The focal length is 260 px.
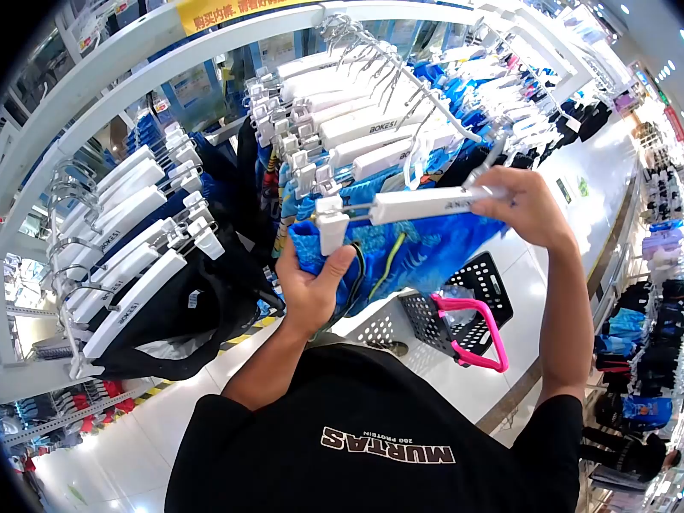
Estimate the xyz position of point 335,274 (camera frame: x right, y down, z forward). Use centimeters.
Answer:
(-0.6, 1.8, 26.0)

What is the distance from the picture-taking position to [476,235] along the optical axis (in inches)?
14.39

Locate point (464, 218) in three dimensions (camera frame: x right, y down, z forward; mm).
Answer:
(155, -51, 308)

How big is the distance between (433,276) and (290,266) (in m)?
0.359

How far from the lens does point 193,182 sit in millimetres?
273

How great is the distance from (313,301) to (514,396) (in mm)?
2513

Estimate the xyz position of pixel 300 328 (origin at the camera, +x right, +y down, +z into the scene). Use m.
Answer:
(-0.048, 0.081, 0.286)

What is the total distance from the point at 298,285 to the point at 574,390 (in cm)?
40.2

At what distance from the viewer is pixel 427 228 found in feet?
0.971

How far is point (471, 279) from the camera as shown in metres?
1.433

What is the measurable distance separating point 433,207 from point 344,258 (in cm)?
10.3

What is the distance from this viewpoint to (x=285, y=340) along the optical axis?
11.68 inches

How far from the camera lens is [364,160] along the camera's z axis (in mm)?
253

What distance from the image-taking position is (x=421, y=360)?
162.9 centimetres

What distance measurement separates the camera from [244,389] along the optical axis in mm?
326

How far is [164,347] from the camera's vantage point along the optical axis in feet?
1.173

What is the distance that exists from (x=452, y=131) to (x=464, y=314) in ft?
4.726

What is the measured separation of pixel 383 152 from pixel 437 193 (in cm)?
7.3
